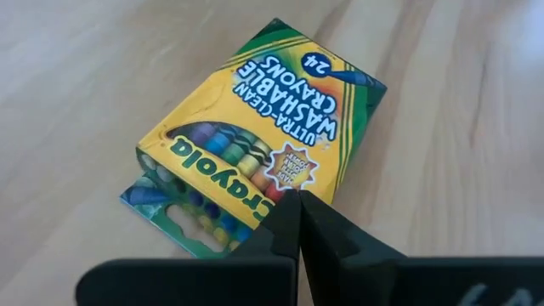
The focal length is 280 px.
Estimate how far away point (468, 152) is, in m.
0.157
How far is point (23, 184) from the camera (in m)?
0.119
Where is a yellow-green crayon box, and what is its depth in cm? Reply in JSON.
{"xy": [259, 137], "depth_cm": 12.1}
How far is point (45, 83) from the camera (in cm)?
14.2
